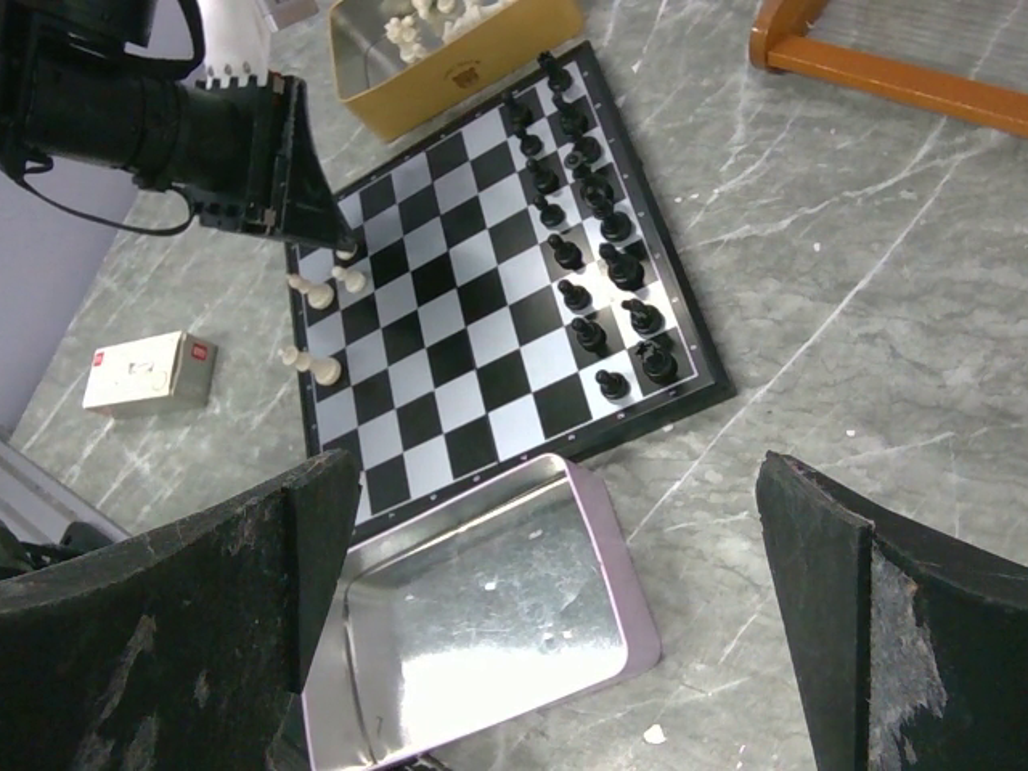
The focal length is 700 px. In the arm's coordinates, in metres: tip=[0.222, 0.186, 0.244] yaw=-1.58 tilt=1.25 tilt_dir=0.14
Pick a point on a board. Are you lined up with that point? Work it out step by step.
Board: at (463, 394)
Where the gripper would land if it went straight down: (758, 567)
Gap right in the image: about -0.171 m
Gap up in the image: about 0.109 m
Image right, in the arm's axes = (cos(yaw), sin(yaw)) = (cos(-1.58), sin(-1.58)) = (-0.009, -1.000)
Image up, in the arm's axes = (-sin(yaw), cos(yaw)) = (1.000, -0.009)
Move = gap right * image right + gap up * image up = -0.171 * (-0.009, -1.000) + 0.109 * (1.000, -0.009) = (0.111, 0.170) m
Goal = tip + move = (0.222, 0.186) + (0.111, 0.170) = (0.333, 0.356) m
Length of the move = sqrt(0.111^2 + 0.170^2) = 0.203 m
Lined up (within 0.02 m)? 0.203 >= 0.02, so no
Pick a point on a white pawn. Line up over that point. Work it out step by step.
White pawn: at (317, 293)
Where the gripper would land if it went straight down: (758, 567)
Gap right in the image: about -0.297 m
Gap up in the image: about 0.201 m
Image right, in the arm's axes = (cos(yaw), sin(yaw)) = (cos(-1.58), sin(-1.58)) = (-0.009, -1.000)
Image up, in the arm's axes = (-sin(yaw), cos(yaw)) = (1.000, -0.009)
Move = gap right * image right + gap up * image up = -0.297 * (-0.009, -1.000) + 0.201 * (1.000, -0.009) = (0.204, 0.295) m
Goal = tip + move = (0.222, 0.186) + (0.204, 0.295) = (0.426, 0.481) m
Length of the move = sqrt(0.204^2 + 0.295^2) = 0.359 m
Lined up before moving (within 0.02 m)? 0.359 >= 0.02, so no
